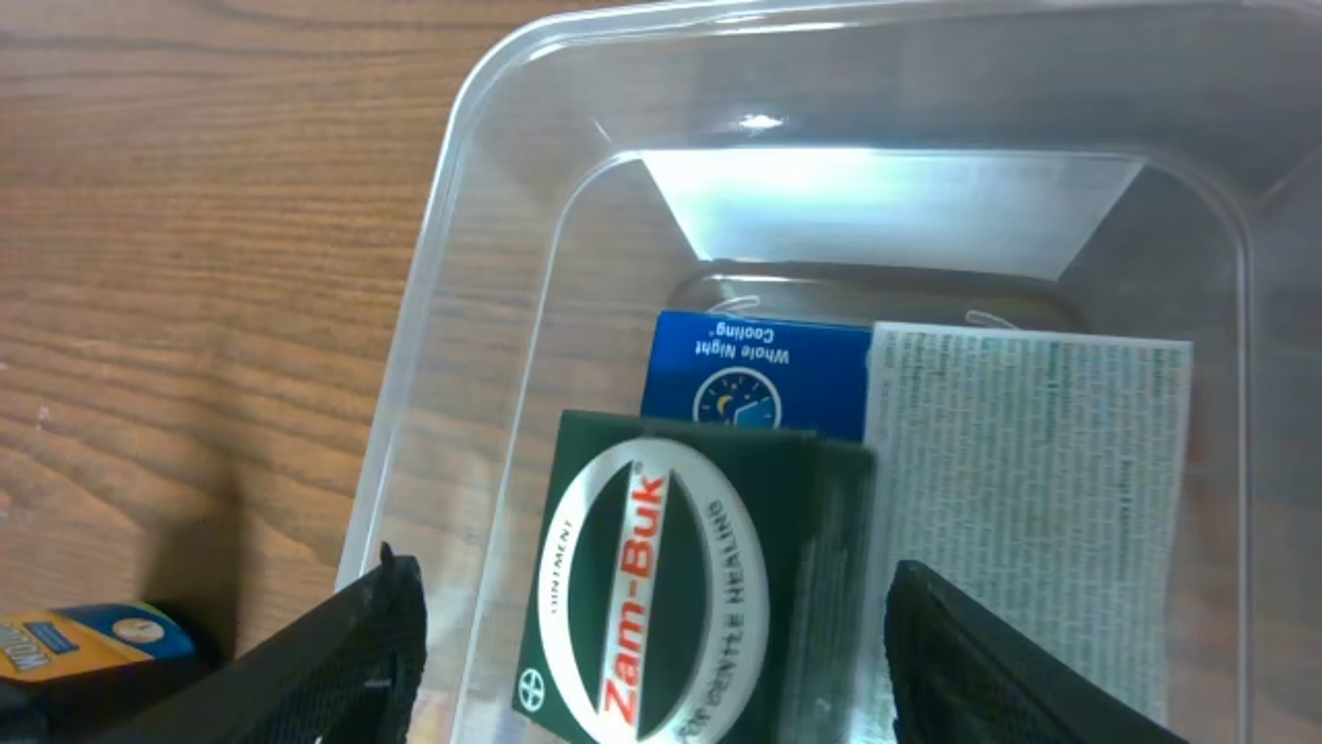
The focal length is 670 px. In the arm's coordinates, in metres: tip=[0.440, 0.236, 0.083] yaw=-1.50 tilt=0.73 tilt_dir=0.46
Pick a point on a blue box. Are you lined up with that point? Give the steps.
Blue box: pixel (728, 352)
Where the gripper would land, going straight down: (764, 578)
Offset right in the picture ≈ -0.001 m
Offset up in the picture ≈ 0.053 m
Picture right, in the arm's axes = (cos(yaw), sin(yaw)) = (cos(-1.50), sin(-1.50)) = (0.071, -0.997)
Picture up, in the arm's axes = (-sin(yaw), cos(yaw)) = (0.997, 0.071)
Move = offset right × picture right + offset up × picture up = -0.001 × (0.071, -0.997) + 0.053 × (0.997, 0.071) = (0.053, 0.005) m
Target = tip + move = (0.440, 0.236) + (0.053, 0.005) = (0.493, 0.241) m
Distance to move = √(0.053² + 0.005²) = 0.053 m
Lined up (within 0.02 m)? 0.053 ≥ 0.02, so no
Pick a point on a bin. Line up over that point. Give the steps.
Bin: pixel (1035, 164)
Where the gripper would land, going straight down: (764, 578)
Offset right in the picture ≈ 0.063 m
Offset up in the picture ≈ 0.078 m
Picture right, in the arm's axes = (cos(yaw), sin(yaw)) = (cos(-1.50), sin(-1.50)) = (0.071, -0.997)
Picture up, in the arm's axes = (-sin(yaw), cos(yaw)) = (0.997, 0.071)
Move = offset right × picture right + offset up × picture up = 0.063 × (0.071, -0.997) + 0.078 × (0.997, 0.071) = (0.082, -0.057) m
Target = tip + move = (0.440, 0.236) + (0.082, -0.057) = (0.522, 0.179) m
Distance to move = √(0.082² + (-0.057)²) = 0.100 m
Already lined up (within 0.02 m)? 0.100 ≥ 0.02, so no
